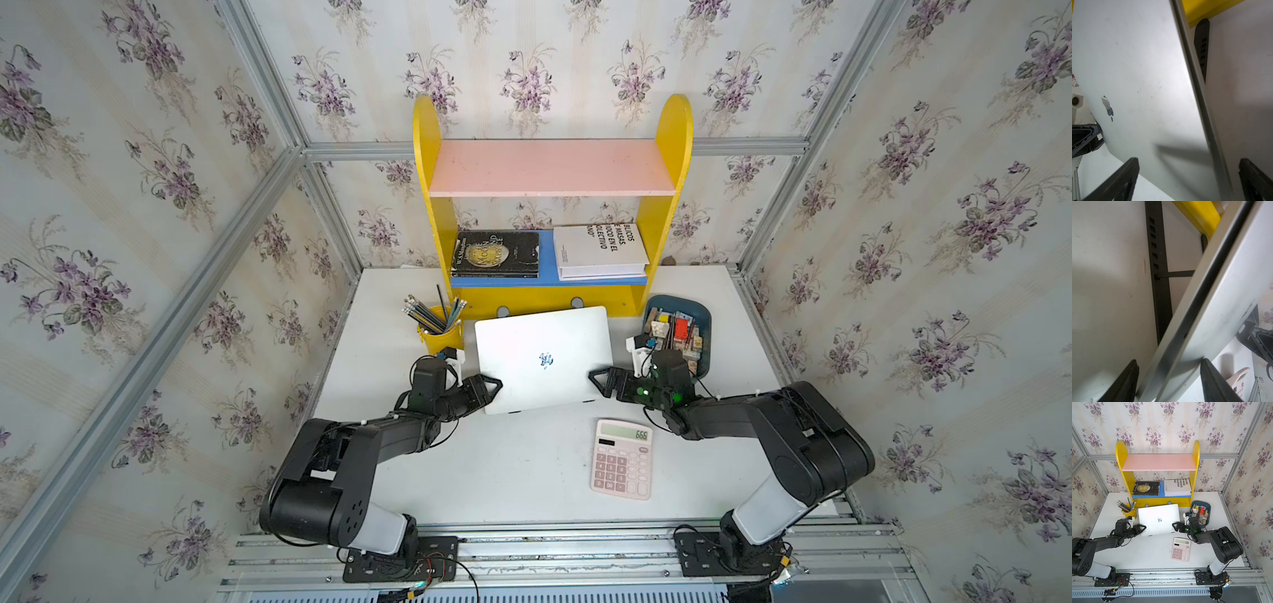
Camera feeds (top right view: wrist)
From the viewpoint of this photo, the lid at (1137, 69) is 8.2 cm away.
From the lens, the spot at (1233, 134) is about 11.4 cm away.
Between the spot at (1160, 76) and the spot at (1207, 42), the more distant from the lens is the spot at (1207, 42).
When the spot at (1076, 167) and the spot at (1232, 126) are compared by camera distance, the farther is the spot at (1076, 167).
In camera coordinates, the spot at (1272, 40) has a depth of 10.7 cm.
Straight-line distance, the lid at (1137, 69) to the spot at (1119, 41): 2.5 cm.
